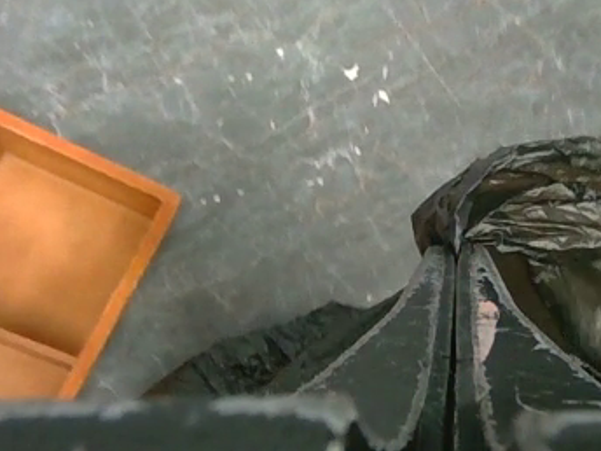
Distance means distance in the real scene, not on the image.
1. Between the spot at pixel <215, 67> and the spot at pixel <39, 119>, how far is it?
Looks like 9.7 cm.
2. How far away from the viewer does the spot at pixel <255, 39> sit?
Close to 46.6 cm.
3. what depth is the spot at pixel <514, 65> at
Maybe 50.9 cm.
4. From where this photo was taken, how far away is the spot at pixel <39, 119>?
It's roughly 42.7 cm from the lens.
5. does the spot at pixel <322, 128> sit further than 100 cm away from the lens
No
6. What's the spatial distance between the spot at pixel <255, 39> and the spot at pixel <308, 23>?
roughly 3.6 cm
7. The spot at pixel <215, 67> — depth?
It's roughly 45.6 cm from the lens.
